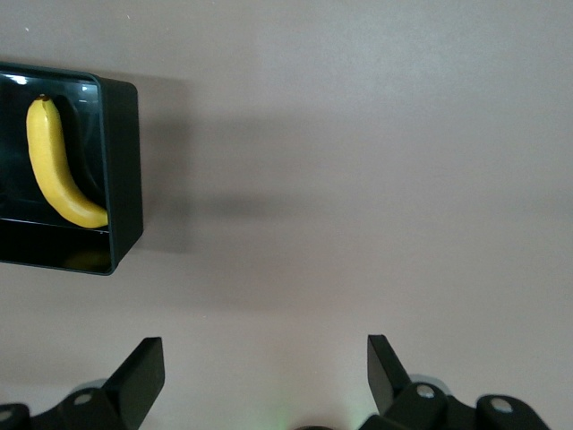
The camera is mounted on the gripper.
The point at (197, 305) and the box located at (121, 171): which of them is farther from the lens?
The point at (197, 305)

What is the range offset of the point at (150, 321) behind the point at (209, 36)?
6.3 inches

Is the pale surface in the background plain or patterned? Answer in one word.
Plain

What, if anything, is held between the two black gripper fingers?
The gripper isn't holding anything.

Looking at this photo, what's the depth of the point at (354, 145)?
18.1 inches

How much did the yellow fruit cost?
Can't tell from the photo

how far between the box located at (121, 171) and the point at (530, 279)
23.4 inches

